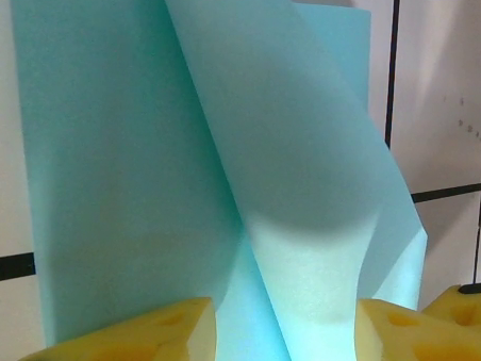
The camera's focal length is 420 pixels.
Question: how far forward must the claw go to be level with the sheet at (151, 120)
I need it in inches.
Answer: 0.4

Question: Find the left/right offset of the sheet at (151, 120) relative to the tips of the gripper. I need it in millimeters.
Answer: left by 27

